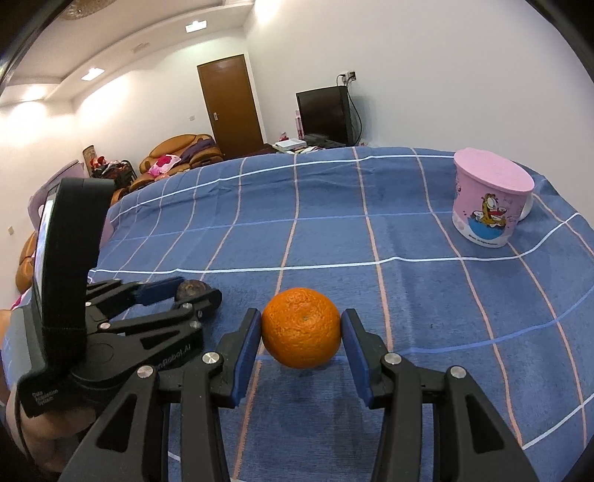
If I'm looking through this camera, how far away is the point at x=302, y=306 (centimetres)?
Roughly 11.7 centimetres.

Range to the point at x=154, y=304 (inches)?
Roughly 8.2 inches.

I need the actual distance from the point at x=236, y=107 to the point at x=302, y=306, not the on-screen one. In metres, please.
Roughly 4.529 metres.

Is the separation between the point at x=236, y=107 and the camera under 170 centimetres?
No.

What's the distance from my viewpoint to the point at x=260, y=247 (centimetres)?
Roughly 25.4 centimetres.

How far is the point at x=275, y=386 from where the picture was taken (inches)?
Roughly 5.1 inches.

